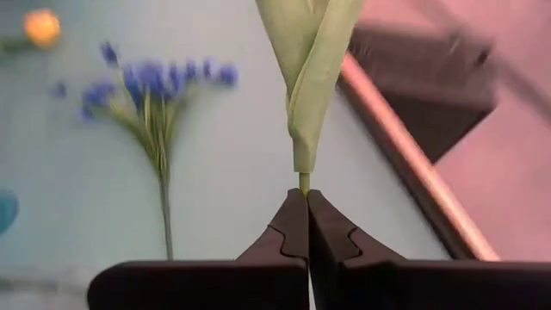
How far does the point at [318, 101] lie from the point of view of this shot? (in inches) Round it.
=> approximately 4 in
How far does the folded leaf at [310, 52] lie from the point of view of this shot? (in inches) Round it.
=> approximately 4 in
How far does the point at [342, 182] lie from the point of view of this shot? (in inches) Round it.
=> approximately 13 in
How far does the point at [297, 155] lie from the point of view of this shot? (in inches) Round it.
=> approximately 4 in
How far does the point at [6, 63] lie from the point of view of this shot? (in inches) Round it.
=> approximately 16 in
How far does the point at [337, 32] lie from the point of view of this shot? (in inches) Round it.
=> approximately 4 in
